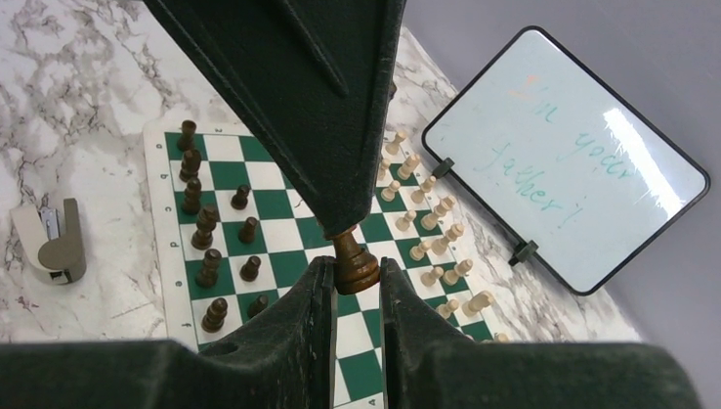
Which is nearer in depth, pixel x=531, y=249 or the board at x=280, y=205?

The nearer one is the board at x=280, y=205.

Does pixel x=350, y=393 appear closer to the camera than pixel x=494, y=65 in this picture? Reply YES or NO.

YES

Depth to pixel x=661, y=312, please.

The camera is 55.8 centimetres from pixel x=661, y=312.

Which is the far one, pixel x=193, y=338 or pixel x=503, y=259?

pixel x=503, y=259

